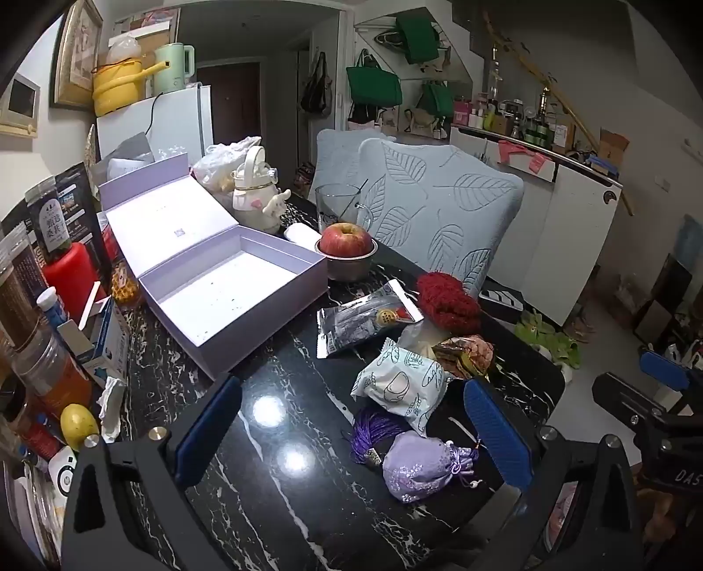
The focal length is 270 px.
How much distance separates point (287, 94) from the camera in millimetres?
2578

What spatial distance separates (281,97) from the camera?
8.721ft

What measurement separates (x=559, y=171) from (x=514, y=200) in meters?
1.130

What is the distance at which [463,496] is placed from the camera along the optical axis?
0.179 metres

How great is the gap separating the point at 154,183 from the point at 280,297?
43.0 cm

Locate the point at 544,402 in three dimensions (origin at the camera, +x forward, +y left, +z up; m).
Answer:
(0.250, -0.239, -0.130)

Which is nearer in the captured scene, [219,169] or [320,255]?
[320,255]

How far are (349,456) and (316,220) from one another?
54.4 cm

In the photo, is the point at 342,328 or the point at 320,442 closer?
the point at 320,442

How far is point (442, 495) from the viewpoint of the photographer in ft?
0.599

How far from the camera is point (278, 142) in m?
3.107

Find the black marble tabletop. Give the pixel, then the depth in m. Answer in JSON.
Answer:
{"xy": [263, 439], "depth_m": 0.225}

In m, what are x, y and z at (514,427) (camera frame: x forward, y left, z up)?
(0.066, -0.052, -0.041)

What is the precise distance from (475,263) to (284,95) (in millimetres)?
3409

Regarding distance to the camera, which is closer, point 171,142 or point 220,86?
point 171,142

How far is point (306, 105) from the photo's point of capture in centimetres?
190.5

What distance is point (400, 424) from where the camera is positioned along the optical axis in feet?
0.789

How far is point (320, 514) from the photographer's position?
171mm
